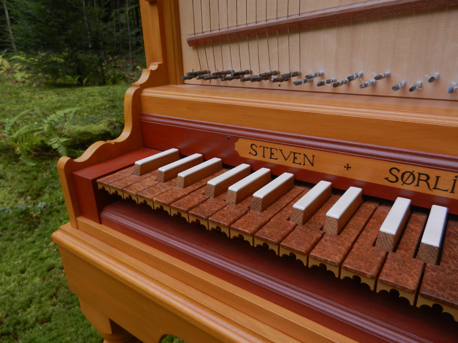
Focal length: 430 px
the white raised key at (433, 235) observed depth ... 0.404 m
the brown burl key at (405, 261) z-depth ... 0.398 m
